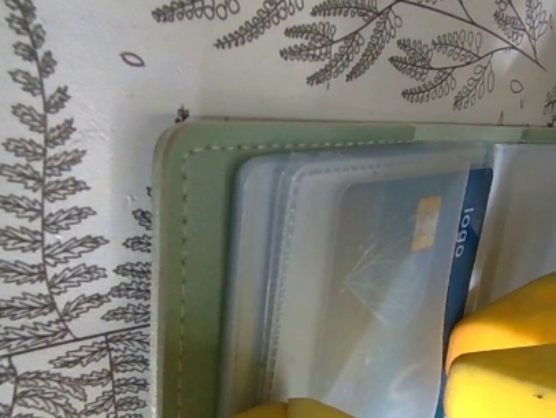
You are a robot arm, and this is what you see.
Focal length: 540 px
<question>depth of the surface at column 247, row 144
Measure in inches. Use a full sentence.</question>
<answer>The camera is separated from the surface at column 247, row 144 by 3.2 inches.</answer>
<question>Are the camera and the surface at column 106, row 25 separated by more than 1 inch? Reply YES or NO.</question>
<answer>YES</answer>
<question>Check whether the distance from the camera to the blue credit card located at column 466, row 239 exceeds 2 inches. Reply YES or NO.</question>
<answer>YES</answer>
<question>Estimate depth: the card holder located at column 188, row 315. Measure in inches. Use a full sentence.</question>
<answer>From the viewpoint of this photo, the card holder located at column 188, row 315 is 3.2 inches away.</answer>
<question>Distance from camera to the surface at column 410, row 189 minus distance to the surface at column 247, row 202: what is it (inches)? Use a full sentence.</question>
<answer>The additional distance from the camera to the surface at column 410, row 189, beyond the surface at column 247, row 202, is 1.0 inches.</answer>
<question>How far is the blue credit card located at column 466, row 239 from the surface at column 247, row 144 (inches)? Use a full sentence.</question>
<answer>The Euclidean distance from the blue credit card located at column 466, row 239 to the surface at column 247, row 144 measures 2.7 inches.</answer>
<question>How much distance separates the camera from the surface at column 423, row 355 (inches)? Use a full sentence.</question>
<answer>In camera coordinates, the surface at column 423, row 355 has a depth of 5.0 inches.</answer>
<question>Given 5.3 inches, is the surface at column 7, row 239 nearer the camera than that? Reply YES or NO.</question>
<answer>YES</answer>
